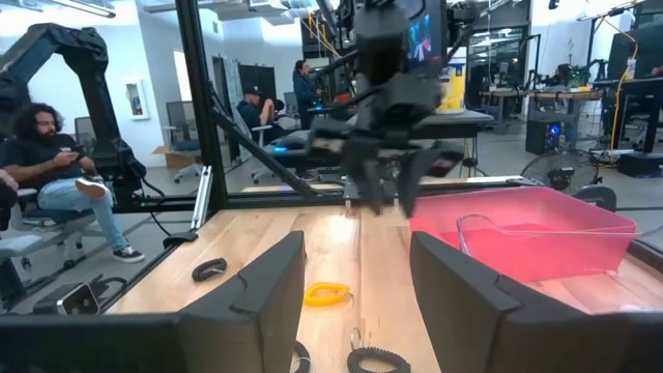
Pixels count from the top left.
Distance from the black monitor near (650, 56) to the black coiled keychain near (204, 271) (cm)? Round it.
491
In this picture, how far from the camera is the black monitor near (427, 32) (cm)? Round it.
104
